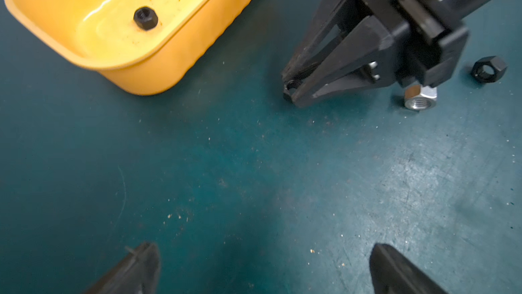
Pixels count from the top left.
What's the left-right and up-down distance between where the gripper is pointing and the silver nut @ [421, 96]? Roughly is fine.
right 13 cm, up 3 cm
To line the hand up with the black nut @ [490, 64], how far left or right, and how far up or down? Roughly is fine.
right 20 cm, up 5 cm
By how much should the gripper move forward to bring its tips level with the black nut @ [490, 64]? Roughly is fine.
14 cm
